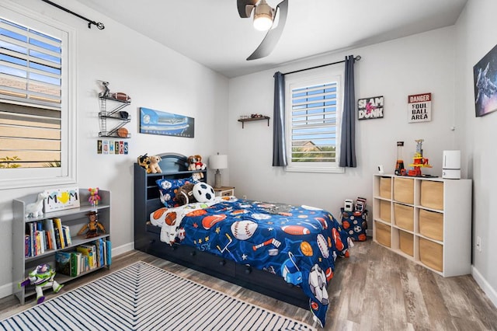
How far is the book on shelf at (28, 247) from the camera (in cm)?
202.1
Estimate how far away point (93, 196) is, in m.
2.600
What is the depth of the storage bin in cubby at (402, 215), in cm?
295.7
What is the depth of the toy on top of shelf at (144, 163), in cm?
314.3
